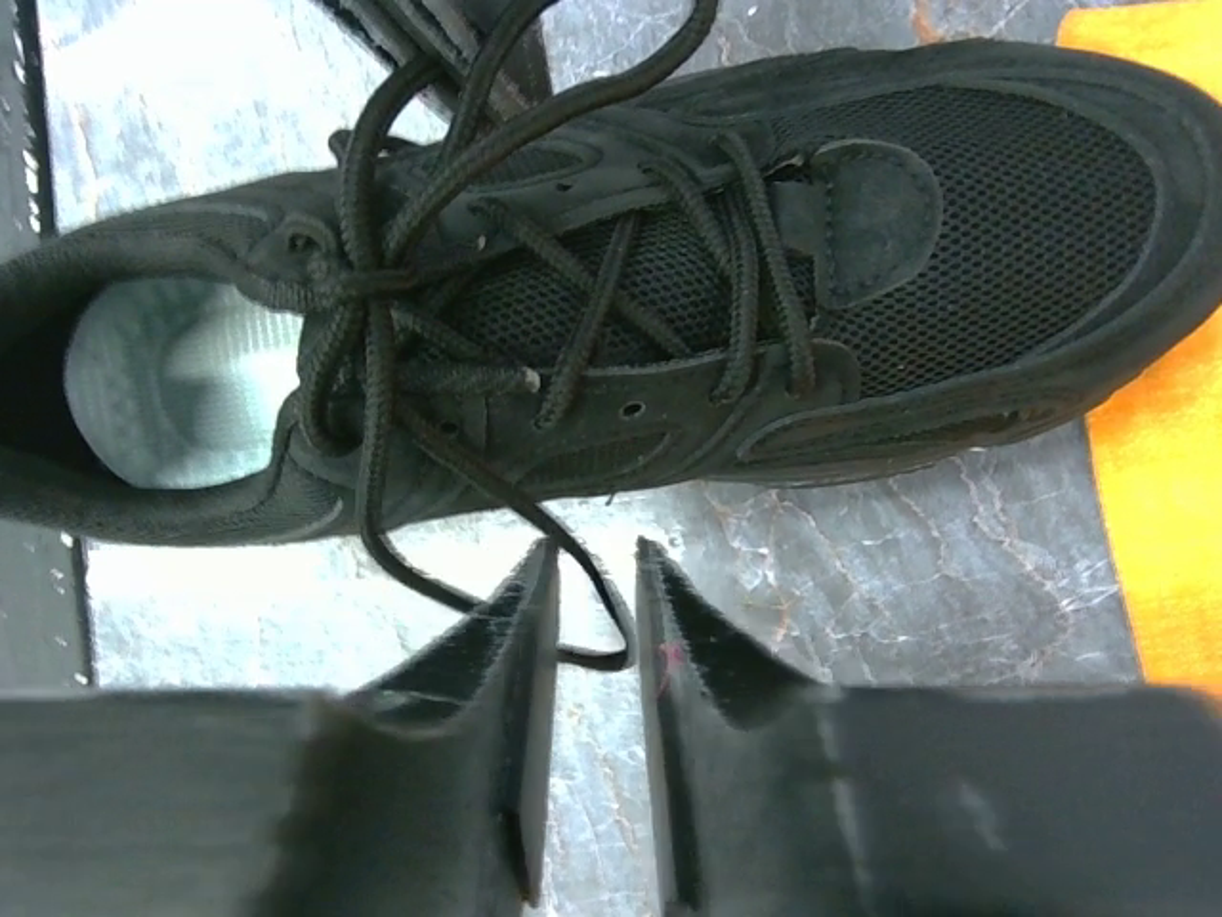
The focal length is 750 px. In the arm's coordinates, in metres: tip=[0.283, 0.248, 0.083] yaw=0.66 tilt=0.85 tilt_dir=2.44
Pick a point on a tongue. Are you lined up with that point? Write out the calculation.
Tongue: pixel (867, 214)
Going straight down, the gripper lands at: (657, 522)
Offset right in the picture ≈ 0.050 m
Offset up in the picture ≈ 0.064 m
Picture right, in the arm's axes = (cos(yaw), sin(yaw)) = (cos(0.66), sin(0.66)) = (0.790, 0.613)
Picture up, in the arm's axes = (-sin(yaw), cos(yaw)) = (-0.613, 0.790)
Move = offset right * picture right + offset up * picture up = 0.050 * (0.790, 0.613) + 0.064 * (-0.613, 0.790) = (0.000, 0.081) m
Target = tip + move = (0.283, 0.248) + (0.000, 0.081) = (0.283, 0.329) m
Length of the move = sqrt(0.000^2 + 0.081^2) = 0.081 m
Lined up (within 0.02 m)? 0.081 >= 0.02, so no
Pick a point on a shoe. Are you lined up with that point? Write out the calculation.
Shoe: pixel (837, 266)
Going straight down, the gripper lands at: (657, 522)
Offset right in the picture ≈ 0.044 m
Offset up in the picture ≈ 0.055 m
Picture right, in the arm's axes = (cos(yaw), sin(yaw)) = (cos(0.66), sin(0.66)) = (0.790, 0.613)
Picture up, in the arm's axes = (-sin(yaw), cos(yaw)) = (-0.613, 0.790)
Move = offset right * picture right + offset up * picture up = 0.044 * (0.790, 0.613) + 0.055 * (-0.613, 0.790) = (0.001, 0.070) m
Target = tip + move = (0.283, 0.248) + (0.001, 0.070) = (0.284, 0.318) m
Length of the move = sqrt(0.001^2 + 0.070^2) = 0.070 m
Lined up (within 0.02 m)? 0.070 >= 0.02, so no
